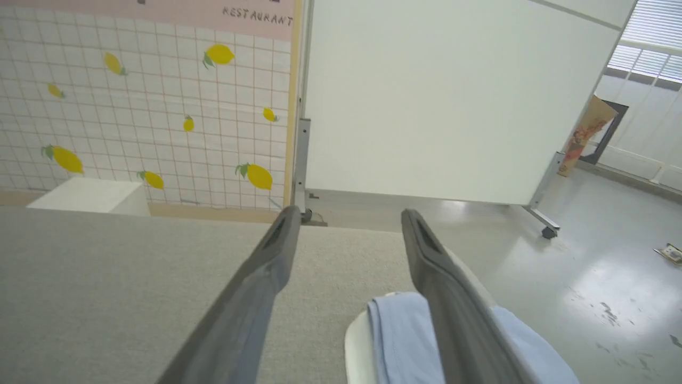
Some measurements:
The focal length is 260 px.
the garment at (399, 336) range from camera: 23.9 cm.
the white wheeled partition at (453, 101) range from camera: 100.7 cm.
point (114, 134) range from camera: 77.5 cm.
